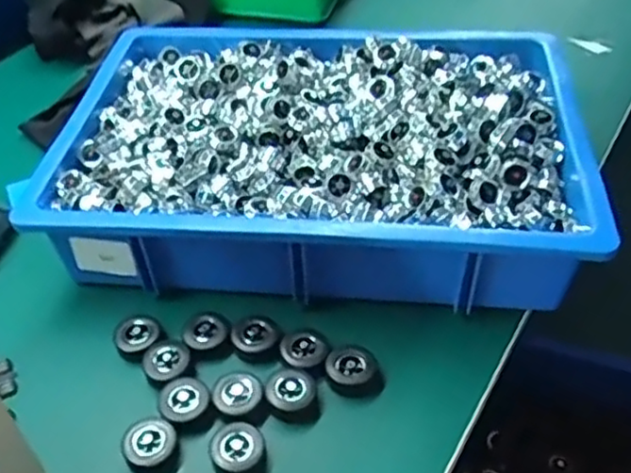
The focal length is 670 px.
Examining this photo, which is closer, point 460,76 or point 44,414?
point 460,76

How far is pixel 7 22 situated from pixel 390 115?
1.879 ft

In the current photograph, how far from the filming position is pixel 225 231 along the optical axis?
1.602 ft

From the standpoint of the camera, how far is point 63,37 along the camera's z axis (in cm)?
81.1

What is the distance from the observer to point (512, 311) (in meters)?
0.536

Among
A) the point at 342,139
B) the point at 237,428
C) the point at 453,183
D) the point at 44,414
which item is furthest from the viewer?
the point at 44,414

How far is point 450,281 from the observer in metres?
0.513

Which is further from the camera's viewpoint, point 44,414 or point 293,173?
point 44,414

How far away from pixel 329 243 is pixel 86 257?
0.677 ft

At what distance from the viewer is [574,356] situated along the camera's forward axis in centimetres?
72.1

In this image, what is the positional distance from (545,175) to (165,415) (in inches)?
13.71

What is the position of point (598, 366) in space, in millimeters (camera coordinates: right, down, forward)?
(293, 135, 710)

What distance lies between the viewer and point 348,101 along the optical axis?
588mm

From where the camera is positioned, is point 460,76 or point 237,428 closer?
point 237,428

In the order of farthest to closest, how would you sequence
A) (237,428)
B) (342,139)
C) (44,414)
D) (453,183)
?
(44,414) > (342,139) > (453,183) > (237,428)

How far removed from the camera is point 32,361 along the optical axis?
2.178ft

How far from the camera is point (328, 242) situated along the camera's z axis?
0.483m

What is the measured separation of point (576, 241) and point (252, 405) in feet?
0.830

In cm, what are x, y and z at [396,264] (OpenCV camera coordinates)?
(6.0, 2.1, 50.0)

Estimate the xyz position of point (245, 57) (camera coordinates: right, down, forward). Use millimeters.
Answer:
(-67, -170, 643)

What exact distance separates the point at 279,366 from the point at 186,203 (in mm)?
143

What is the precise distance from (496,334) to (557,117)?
190mm

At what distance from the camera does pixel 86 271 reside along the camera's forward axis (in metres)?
0.559
